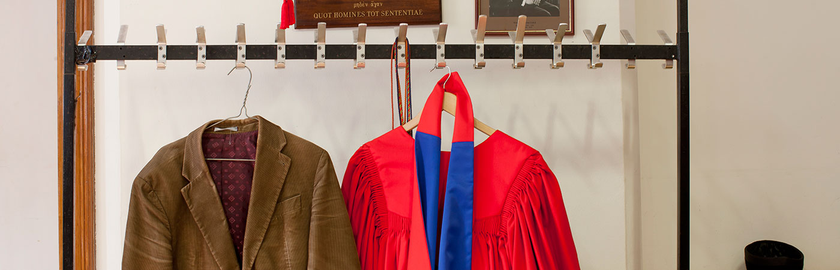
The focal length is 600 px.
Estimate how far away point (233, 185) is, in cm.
142.0
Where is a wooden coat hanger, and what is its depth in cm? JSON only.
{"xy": [451, 111], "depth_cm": 143.4}
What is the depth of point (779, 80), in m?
1.817
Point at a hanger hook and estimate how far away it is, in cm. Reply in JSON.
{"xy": [246, 91], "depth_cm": 171.7}
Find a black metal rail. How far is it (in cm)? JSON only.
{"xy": [378, 52], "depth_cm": 140.7}
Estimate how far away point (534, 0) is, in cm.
169.0
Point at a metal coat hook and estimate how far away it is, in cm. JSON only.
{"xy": [480, 41], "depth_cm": 141.1}
